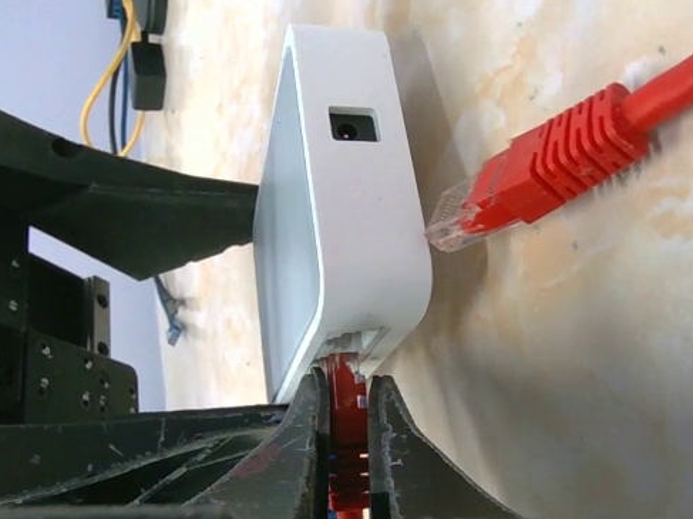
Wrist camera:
> answer left or right: which way must the red plug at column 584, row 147 move to be horizontally centred in the image?
Left.
> Is the red plug less broad than 1 in?
Yes.
